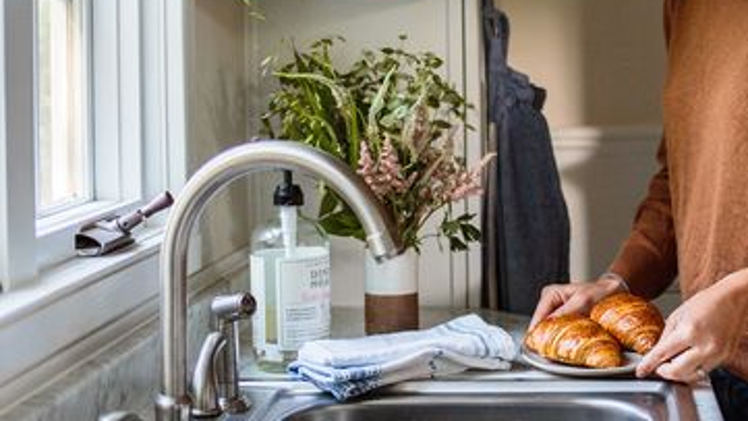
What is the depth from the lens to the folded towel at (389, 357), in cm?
163.7
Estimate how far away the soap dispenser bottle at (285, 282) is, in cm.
176.8
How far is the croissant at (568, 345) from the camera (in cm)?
169.3
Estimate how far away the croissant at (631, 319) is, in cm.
173.4
